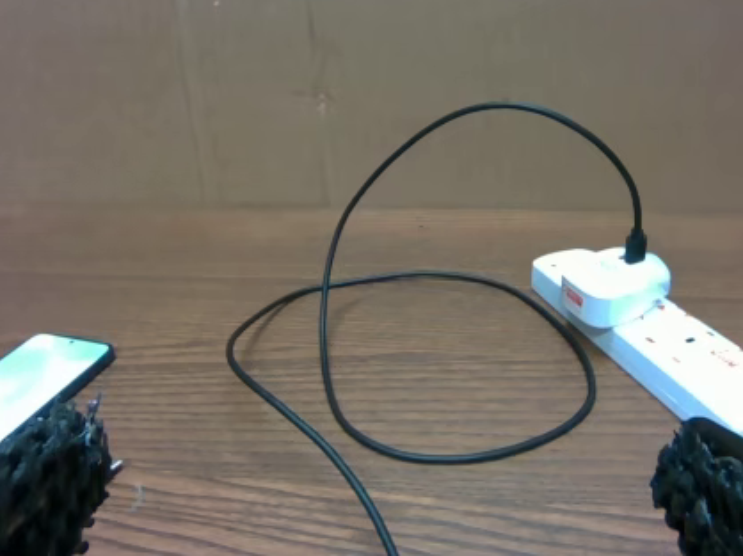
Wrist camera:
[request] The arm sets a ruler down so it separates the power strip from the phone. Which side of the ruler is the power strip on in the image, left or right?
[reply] Right
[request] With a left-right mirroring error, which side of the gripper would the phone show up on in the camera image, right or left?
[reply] Right
